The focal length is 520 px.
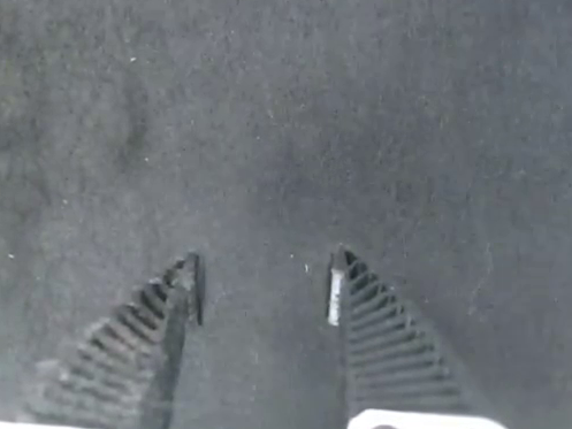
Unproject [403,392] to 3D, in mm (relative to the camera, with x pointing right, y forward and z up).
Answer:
(19, 89, -29)

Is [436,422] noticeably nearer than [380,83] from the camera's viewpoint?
Yes

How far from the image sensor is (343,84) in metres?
0.172

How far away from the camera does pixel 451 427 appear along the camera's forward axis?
8.0 cm

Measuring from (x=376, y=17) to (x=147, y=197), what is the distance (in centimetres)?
9.5

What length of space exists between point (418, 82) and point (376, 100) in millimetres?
15

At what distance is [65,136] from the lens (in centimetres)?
15.9

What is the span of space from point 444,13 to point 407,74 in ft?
0.076

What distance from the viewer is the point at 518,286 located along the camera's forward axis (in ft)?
0.635

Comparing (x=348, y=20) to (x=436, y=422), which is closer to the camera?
(x=436, y=422)

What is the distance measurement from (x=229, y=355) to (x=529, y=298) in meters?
0.109

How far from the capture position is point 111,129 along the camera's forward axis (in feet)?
0.528

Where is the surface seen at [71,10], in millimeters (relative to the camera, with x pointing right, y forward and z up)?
(-65, 154, 62)

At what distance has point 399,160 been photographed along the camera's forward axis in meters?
0.179

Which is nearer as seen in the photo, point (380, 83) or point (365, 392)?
point (365, 392)

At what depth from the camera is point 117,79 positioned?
0.523 ft

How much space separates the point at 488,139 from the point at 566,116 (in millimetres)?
29

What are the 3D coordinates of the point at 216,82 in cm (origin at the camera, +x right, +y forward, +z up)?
(-2.2, 16.5, 4.2)

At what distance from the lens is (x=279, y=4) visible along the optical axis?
0.165m

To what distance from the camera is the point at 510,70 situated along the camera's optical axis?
0.599 ft
